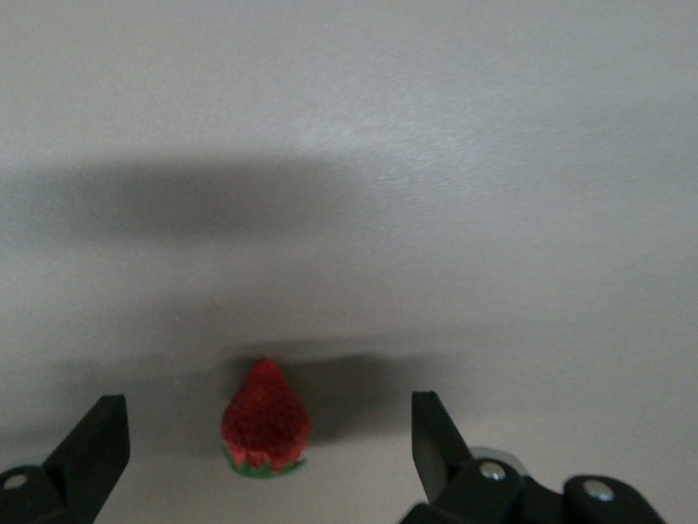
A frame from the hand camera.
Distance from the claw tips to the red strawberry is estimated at 9 millimetres.
